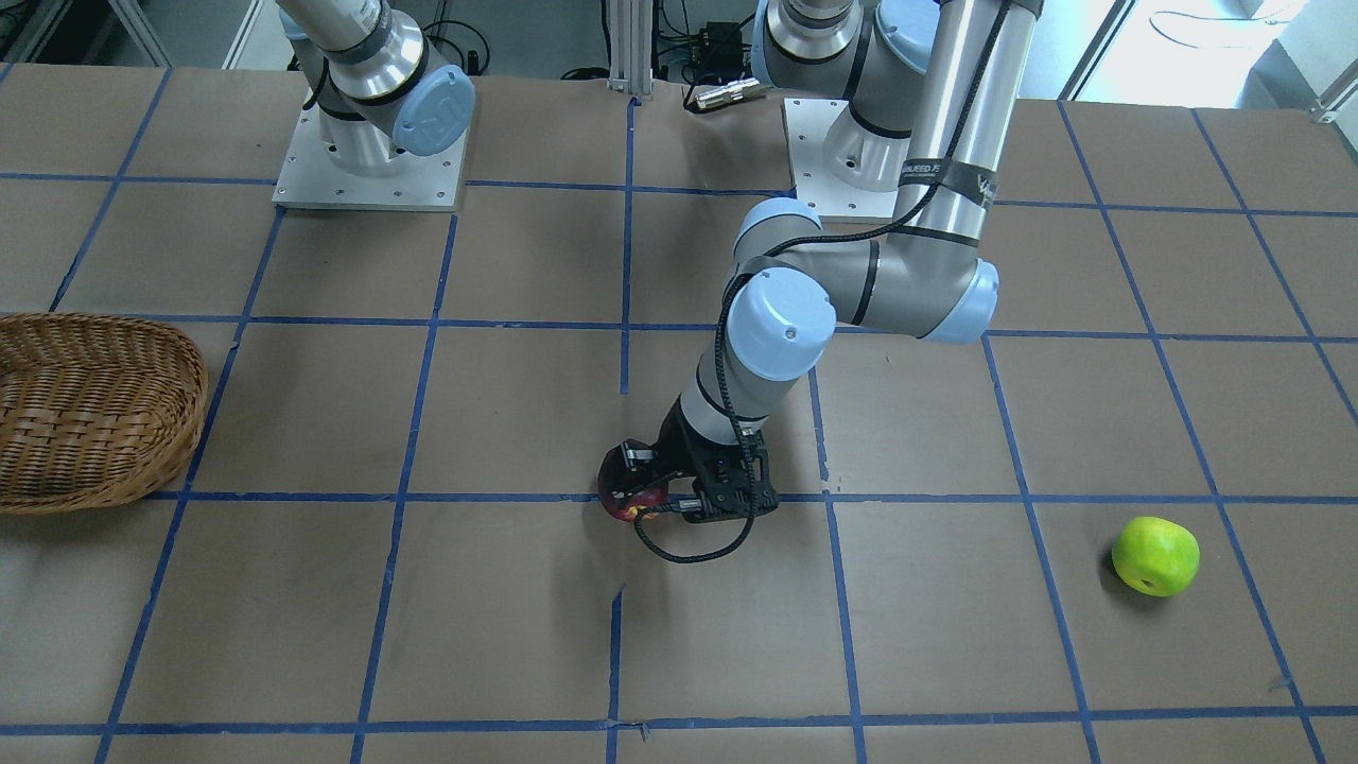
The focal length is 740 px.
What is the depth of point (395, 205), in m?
1.047
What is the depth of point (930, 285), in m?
0.607
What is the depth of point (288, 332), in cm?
94.3
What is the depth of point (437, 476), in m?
0.860
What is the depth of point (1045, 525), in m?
0.861
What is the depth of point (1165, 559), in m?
0.771
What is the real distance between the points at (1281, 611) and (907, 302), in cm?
61.5
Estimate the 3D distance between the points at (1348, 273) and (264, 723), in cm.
151.0
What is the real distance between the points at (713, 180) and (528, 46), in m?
1.498
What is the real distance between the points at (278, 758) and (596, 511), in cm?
38.2
